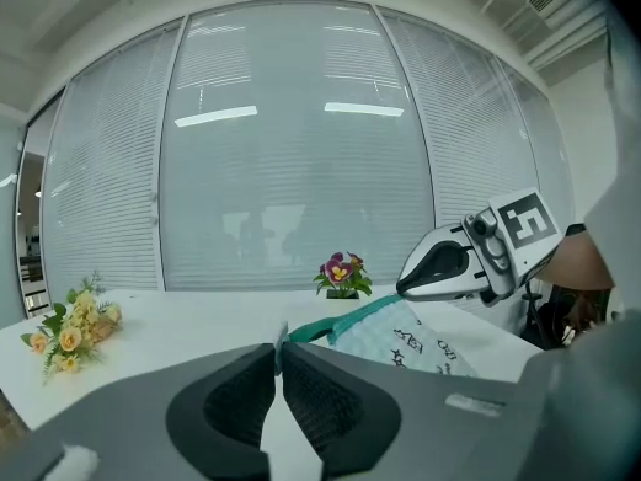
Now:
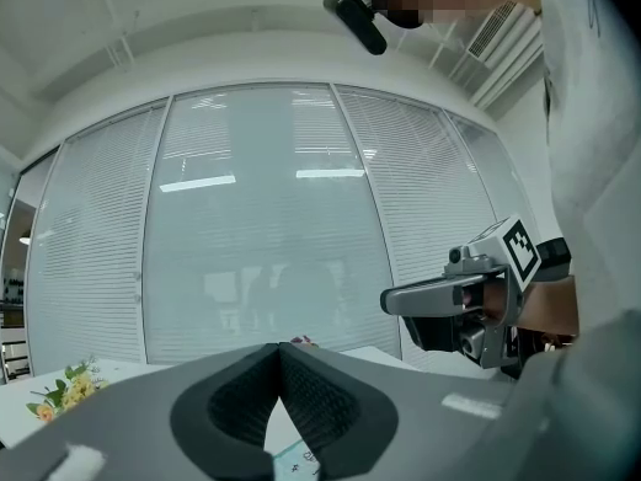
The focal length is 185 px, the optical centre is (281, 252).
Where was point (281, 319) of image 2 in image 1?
[311, 258]
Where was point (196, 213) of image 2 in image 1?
[216, 140]
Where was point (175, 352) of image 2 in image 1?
[194, 292]
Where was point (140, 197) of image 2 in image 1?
[153, 129]
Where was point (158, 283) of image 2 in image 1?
[175, 219]
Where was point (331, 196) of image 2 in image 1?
[373, 125]
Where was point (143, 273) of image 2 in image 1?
[159, 211]
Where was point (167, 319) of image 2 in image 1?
[186, 257]
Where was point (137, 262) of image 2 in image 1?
[153, 200]
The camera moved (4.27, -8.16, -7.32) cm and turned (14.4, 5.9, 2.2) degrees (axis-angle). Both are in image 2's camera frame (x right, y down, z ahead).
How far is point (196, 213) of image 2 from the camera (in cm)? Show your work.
In image 1: (216, 140)
Lens distortion: too large to triangulate
Depth by eye ≈ 76.1 cm
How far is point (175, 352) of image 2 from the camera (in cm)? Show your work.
In image 1: (194, 292)
Lens distortion: too large to triangulate
Depth by eye ≈ 64.1 cm
